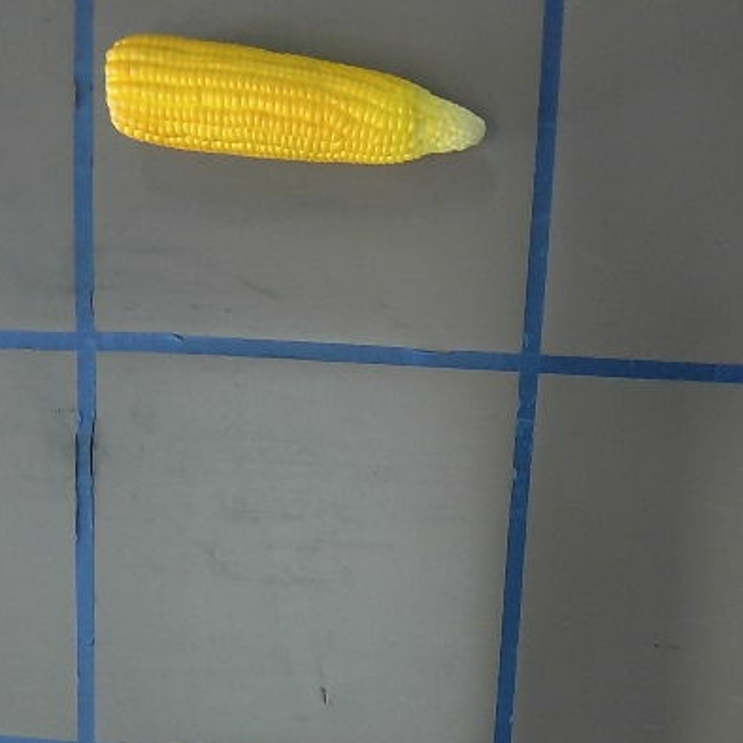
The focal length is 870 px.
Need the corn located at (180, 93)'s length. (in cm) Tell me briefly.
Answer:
close to 18.3 cm
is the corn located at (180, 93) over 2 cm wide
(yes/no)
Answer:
yes
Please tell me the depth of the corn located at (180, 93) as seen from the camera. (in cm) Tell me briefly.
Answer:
Approximately 41.2 cm.
